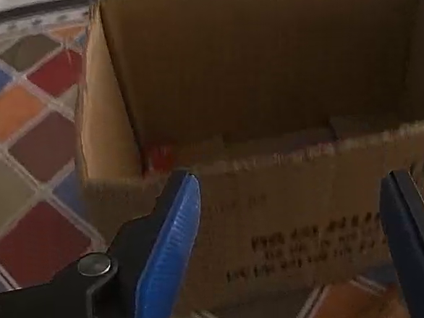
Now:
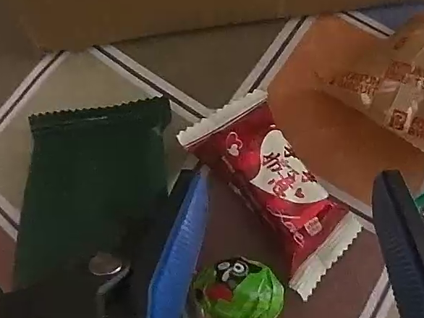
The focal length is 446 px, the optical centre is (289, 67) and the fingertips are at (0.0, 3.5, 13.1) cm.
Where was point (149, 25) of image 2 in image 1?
[229, 299]
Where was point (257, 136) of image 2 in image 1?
out of view
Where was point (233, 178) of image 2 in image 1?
out of view
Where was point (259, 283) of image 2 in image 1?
out of view
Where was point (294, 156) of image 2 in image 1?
out of view
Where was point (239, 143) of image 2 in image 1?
out of view
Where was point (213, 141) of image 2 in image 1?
out of view
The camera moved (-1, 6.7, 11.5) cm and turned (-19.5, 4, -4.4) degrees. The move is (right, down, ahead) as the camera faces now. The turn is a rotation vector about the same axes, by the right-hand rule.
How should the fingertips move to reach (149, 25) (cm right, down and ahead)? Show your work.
Same point in image 1: (229, 299)
Lens distortion: too large to triangulate
Depth ≈ 16.1 cm
Right of the camera ≈ -5.2 cm
Down from the camera ≈ -1.6 cm
Offset = (right, down, depth) − fingertips = (-5.2, -1.6, 16.1) − (0.0, 3.5, 13.1) = (-5.2, -5.1, 3.0) cm
Between the fingers? no
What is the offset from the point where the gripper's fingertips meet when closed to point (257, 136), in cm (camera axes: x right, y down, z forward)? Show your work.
Same point in image 1: out of view, so can't triangulate
Depth ≈ 13.7 cm
Right of the camera = (x − centre x) × depth / focal length = (257 − 289) × 13.7 / 446 = -1.0 cm
Down from the camera = (y − centre y) × depth / focal length = (136 − 67) × 13.7 / 446 = 2.1 cm
Offset = (right, down, depth) − fingertips = (-1.0, 2.1, 13.7) − (0.0, 3.5, 13.1) = (-1.0, -1.4, 0.6) cm
Between the fingers? maybe
